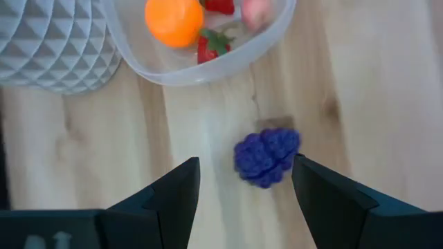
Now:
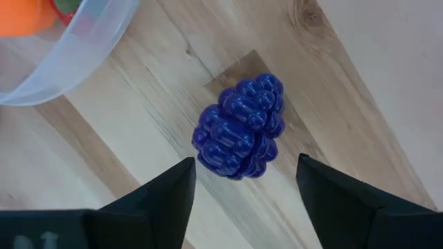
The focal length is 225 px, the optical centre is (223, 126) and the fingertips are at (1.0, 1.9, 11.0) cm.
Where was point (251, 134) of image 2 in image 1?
[273, 159]
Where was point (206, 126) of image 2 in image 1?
[248, 143]
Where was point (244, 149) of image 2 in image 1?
[265, 165]
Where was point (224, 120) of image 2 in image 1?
[261, 144]
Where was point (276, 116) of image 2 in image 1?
[291, 157]
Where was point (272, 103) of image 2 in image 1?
[292, 147]
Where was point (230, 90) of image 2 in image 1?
[270, 130]
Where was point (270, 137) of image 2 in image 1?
[282, 168]
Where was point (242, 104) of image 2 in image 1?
[275, 140]
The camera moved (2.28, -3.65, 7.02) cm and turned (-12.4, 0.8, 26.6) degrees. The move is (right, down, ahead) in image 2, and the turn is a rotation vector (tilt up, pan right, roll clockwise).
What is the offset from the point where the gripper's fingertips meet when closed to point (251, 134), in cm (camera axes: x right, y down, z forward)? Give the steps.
Match in image 1: (273, 159)
Lens distortion: small
With the camera's turn undone = (273, 159) rotated by (12.4, -0.8, -26.6) degrees = (268, 87)
Disparity in y = 87 - 134 = -47 px
Pixels from centre = 87 - 126 = -39 px
Depth = (focal length * move down - pixels from centre * move ahead) / disparity = (225 * (-3.65) - (-39) * 7.02) / (-47) = (-821.25 - (-273.78)) / (-47) = -547.47 / (-47) = 11.6 cm
Right of the camera = (x - centre x) * depth / focal length = (251 - 223) * 11.6 / 225 = 1.4 cm
Down from the camera = (y - centre y) * depth / focal length = (134 - 126) * 11.6 / 225 = 0.4 cm
From the fingertips = (right, down, depth) - fingertips = (1.4, 0.4, 11.6) - (1.0, 1.9, 11.0) = (0.4, -1.5, 0.6) cm
If I closed now, would that point be between the fingertips? maybe
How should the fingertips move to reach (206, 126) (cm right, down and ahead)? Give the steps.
Match in image 1: (248, 143)
Lens distortion: small
With the camera's turn undone = (248, 143) rotated by (12.4, -0.8, -26.6) degrees = (239, 83)
Disparity in y = 83 - 126 = -43 px
Pixels from centre = 83 - 126 = -43 px
Depth = (focal length * move down - pixels from centre * move ahead) / disparity = (225 * (-3.65) - (-43) * 7.02) / (-43) = (-821.25 - (-301.86)) / (-43) = -519.39 / (-43) = 12.1 cm
Right of the camera = (x - centre x) * depth / focal length = (206 - 223) * 12.1 / 225 = -0.9 cm
Down from the camera = (y - centre y) * depth / focal length = (126 - 126) * 12.1 / 225 = 0.0 cm
From the fingertips = (right, down, depth) - fingertips = (-0.9, 0.0, 12.1) - (1.0, 1.9, 11.0) = (-1.9, -1.9, 1.1) cm
If I closed now, would that point be between the fingertips? no
